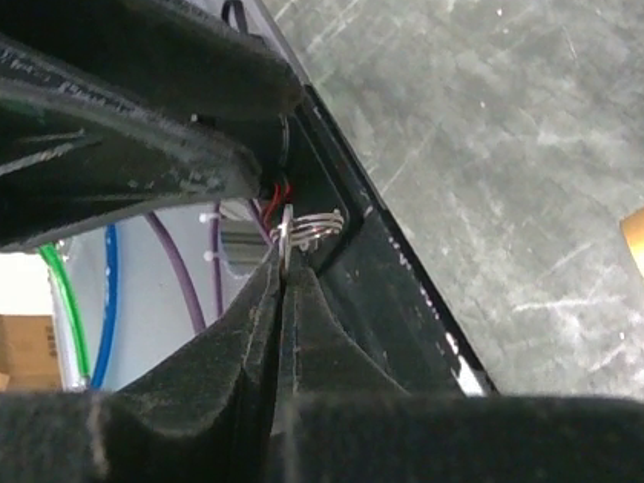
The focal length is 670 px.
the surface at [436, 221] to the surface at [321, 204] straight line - 0.092 meters
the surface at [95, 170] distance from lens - 0.155 meters
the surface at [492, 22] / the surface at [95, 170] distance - 0.227 meters
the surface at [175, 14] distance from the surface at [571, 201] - 0.190 meters
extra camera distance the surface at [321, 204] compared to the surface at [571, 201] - 0.132 meters
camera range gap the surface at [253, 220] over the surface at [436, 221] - 0.108 meters
